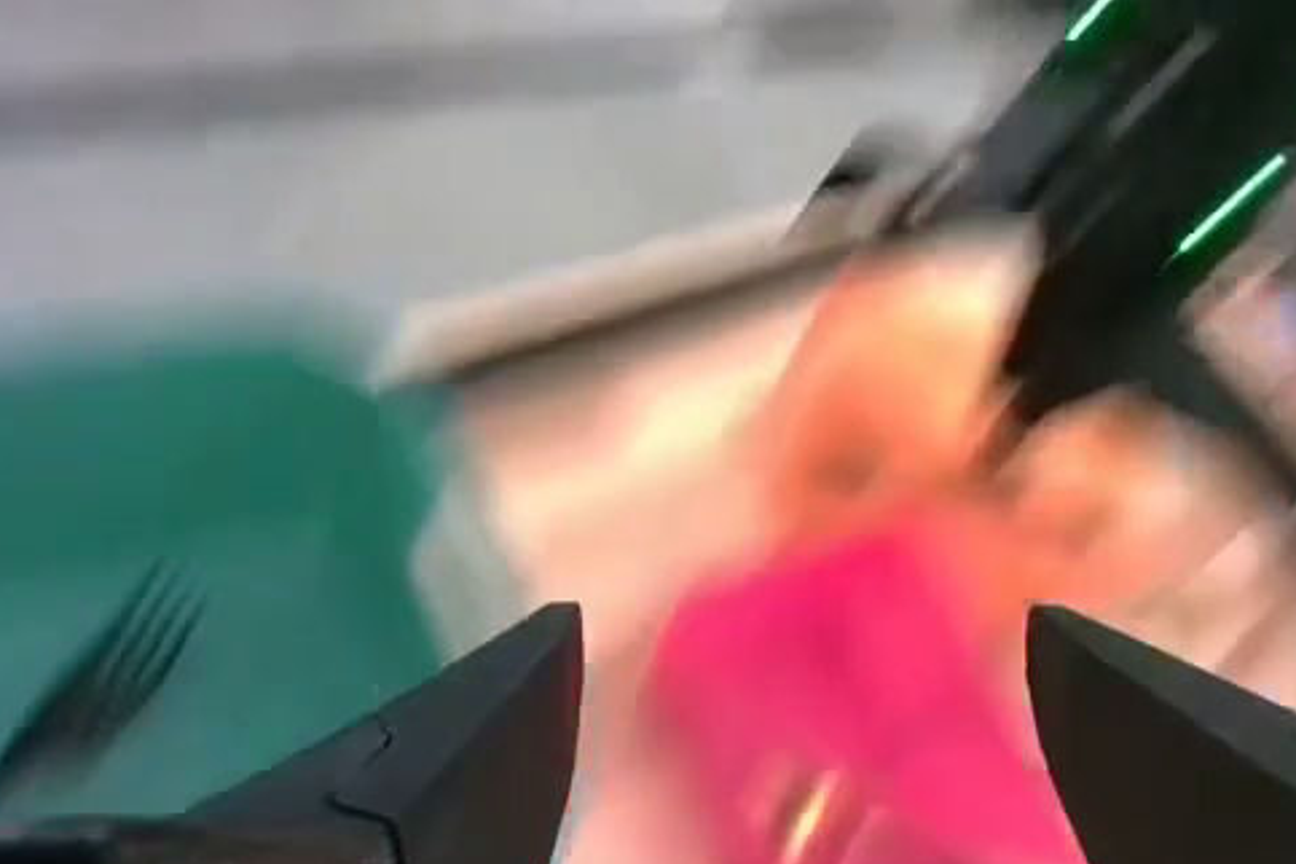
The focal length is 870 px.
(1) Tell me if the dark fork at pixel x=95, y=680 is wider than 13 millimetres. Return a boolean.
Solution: True
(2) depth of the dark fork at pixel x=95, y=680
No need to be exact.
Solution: Roughly 0.28 metres from the viewpoint.
